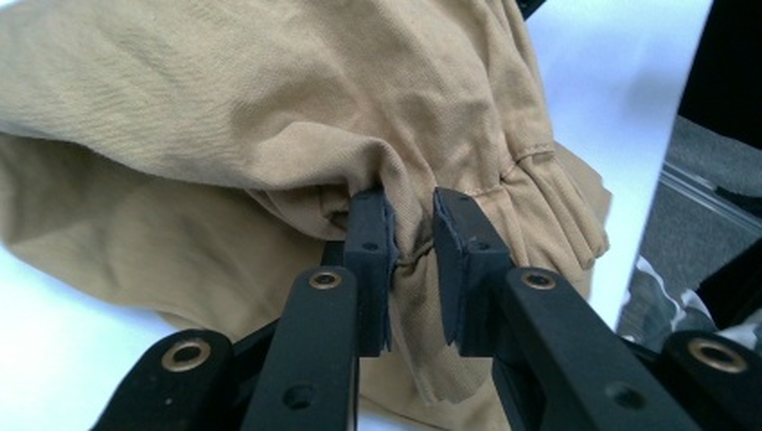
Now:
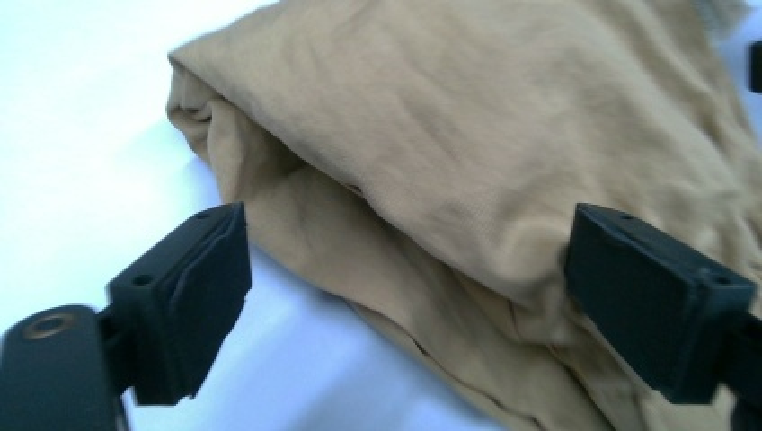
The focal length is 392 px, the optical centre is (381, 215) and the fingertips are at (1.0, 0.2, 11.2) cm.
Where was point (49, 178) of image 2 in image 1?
out of view
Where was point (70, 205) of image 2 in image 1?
out of view
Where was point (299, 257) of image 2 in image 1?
[98, 281]
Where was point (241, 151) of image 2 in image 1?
[11, 183]
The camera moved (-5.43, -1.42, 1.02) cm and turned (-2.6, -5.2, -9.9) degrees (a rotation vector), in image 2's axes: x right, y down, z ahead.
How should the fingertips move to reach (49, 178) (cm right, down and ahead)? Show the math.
In image 1: out of view, so can't triangulate
Depth by eye ≈ 13.4 cm
Right of the camera ≈ -11.5 cm
Down from the camera ≈ -1.3 cm
Offset = (right, down, depth) − fingertips = (-11.5, -1.3, 13.4) − (1.0, 0.2, 11.2) = (-12.5, -1.5, 2.2) cm
Would the fingertips close on that exact spot? no
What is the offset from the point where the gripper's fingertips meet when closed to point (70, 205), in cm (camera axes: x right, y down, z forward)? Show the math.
In image 1: out of view, so can't triangulate
Depth by eye ≈ 13.2 cm
Right of the camera = (x − centre x) × depth / focal length = (70 − 381) × 13.2 / 392 = -10.5 cm
Down from the camera = (y − centre y) × depth / focal length = (205 − 215) × 13.2 / 392 = -0.3 cm
Offset = (right, down, depth) − fingertips = (-10.5, -0.3, 13.2) − (1.0, 0.2, 11.2) = (-11.5, -0.5, 2.0) cm
Would the fingertips close on that exact spot? no
